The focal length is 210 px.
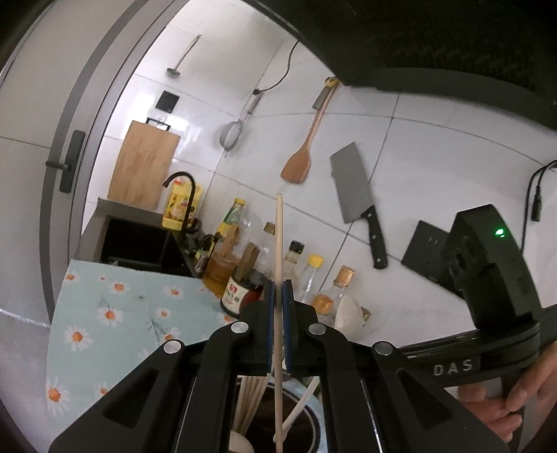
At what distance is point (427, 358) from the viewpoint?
0.074m

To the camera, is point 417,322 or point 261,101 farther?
point 261,101

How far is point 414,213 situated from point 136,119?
104.3 cm

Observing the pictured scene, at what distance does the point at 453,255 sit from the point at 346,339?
0.136 meters

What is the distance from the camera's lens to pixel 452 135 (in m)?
0.296

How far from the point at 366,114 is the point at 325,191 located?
9.29 inches

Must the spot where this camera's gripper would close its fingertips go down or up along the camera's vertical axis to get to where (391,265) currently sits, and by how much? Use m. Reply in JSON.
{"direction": "down", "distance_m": 0.027}

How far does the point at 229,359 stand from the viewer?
0.206ft

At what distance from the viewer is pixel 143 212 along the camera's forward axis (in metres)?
0.849

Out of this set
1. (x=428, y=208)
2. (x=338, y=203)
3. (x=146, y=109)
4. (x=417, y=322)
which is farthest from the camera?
(x=146, y=109)

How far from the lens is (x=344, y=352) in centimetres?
6.5

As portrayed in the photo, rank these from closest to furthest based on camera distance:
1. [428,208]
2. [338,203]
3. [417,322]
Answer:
1. [417,322]
2. [428,208]
3. [338,203]

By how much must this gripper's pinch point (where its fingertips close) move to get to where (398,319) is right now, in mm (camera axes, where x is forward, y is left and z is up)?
(203, -220, -125)

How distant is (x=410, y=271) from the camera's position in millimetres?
339

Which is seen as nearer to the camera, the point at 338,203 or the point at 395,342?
the point at 395,342

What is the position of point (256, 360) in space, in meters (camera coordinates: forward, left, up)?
(0.069, 0.009, -0.047)

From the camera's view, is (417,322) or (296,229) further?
(296,229)

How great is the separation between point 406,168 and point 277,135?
1.565 feet

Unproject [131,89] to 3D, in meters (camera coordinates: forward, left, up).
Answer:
(0.605, 0.642, 0.622)

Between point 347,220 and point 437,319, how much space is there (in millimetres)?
278

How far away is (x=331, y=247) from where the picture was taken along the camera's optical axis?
1.558 feet

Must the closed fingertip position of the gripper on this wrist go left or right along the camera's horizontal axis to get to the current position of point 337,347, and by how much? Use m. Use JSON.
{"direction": "right", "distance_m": 0.021}

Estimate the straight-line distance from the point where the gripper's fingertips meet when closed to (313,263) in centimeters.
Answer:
30.9

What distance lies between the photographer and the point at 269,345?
0.075 m

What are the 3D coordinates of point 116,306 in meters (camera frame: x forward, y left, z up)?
(0.337, 0.346, -0.155)

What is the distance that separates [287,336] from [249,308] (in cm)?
2.4

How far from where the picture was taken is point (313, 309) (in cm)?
9.5
